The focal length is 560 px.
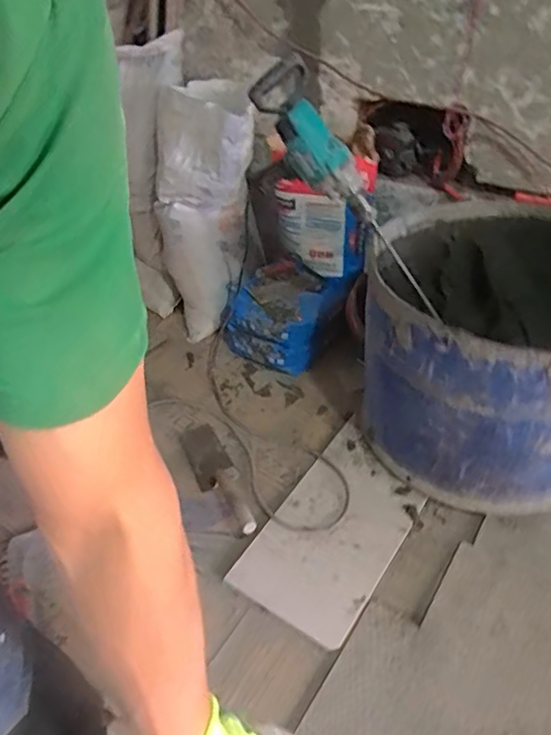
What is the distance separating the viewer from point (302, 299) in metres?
1.548

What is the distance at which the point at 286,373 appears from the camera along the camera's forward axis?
4.903 feet

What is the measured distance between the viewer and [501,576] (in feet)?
3.486

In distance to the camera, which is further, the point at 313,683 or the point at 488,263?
the point at 488,263

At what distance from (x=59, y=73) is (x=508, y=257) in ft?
4.136

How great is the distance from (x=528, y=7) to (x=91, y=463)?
1178 mm

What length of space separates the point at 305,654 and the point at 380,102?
46.84 inches

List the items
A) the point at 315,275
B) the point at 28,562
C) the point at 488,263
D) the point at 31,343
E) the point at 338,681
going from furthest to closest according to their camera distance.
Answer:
the point at 315,275 > the point at 488,263 > the point at 28,562 > the point at 338,681 > the point at 31,343

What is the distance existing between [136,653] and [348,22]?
1326 mm

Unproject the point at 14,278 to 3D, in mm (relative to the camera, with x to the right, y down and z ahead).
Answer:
(-101, -34, 216)

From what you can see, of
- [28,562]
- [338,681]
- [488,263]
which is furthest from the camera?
[488,263]

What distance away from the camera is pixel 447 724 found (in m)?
0.899

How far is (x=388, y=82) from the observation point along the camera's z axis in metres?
1.279

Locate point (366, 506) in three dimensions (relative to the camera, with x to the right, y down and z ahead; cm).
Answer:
(19.3, 29.4, 119.1)

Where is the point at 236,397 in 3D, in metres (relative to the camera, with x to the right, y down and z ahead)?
(-0.103, 0.079, 1.475)

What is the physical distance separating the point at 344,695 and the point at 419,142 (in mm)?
1199

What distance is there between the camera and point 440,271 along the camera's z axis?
1372 mm

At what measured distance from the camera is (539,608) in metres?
1.008

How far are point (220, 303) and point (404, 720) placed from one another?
1.090 m

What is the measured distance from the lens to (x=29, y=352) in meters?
0.223

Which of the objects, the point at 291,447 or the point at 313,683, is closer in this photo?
the point at 313,683

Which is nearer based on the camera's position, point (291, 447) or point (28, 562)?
point (28, 562)

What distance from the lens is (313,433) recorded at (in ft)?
4.568
